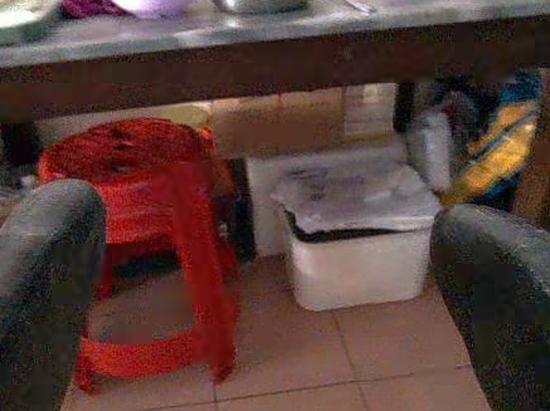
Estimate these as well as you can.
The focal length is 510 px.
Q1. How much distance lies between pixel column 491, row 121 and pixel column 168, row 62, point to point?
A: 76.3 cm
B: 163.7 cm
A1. A

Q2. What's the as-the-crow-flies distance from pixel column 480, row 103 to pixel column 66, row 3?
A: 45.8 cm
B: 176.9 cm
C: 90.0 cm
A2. C

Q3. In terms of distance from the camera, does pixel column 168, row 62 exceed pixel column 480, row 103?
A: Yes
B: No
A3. B

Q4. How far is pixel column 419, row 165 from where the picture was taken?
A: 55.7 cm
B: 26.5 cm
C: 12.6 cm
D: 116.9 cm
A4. D

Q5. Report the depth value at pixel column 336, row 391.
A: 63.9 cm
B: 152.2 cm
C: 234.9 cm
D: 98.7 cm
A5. D

